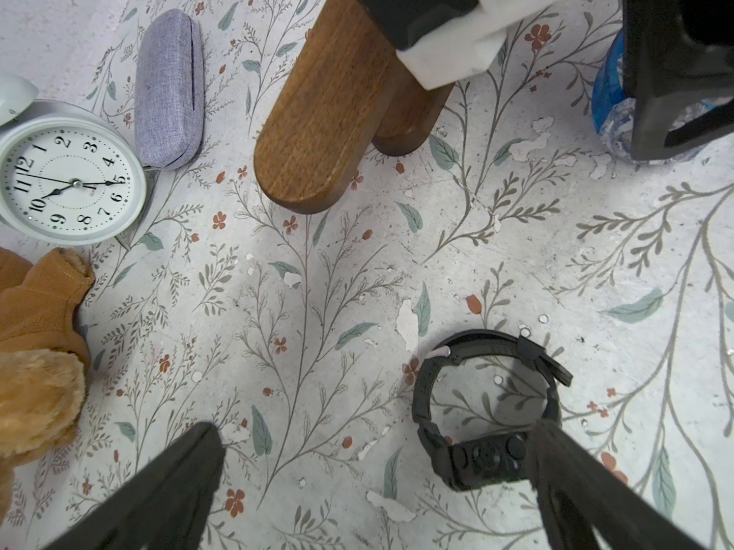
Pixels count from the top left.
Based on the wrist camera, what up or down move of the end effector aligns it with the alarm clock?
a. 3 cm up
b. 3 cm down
a. 3 cm up
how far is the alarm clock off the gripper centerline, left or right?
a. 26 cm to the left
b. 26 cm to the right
a. 26 cm to the left
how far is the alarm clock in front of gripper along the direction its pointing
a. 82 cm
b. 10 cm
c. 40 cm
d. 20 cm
d. 20 cm
